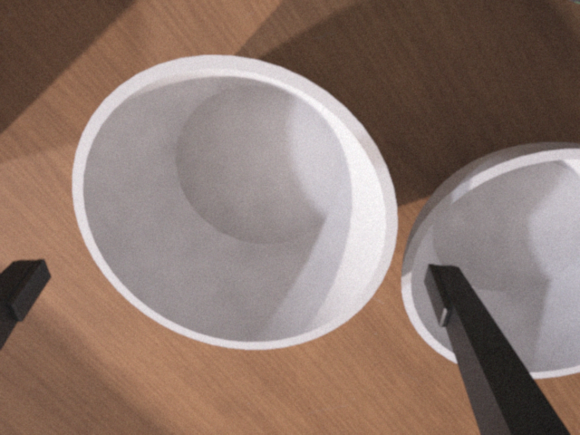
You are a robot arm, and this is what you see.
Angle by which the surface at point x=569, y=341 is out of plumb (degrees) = 15°
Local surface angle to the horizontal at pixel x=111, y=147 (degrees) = 76°
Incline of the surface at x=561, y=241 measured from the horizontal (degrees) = 0°
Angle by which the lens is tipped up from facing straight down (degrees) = 29°
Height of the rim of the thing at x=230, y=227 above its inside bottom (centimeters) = 4.6 cm
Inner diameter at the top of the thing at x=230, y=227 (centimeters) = 9.5 cm
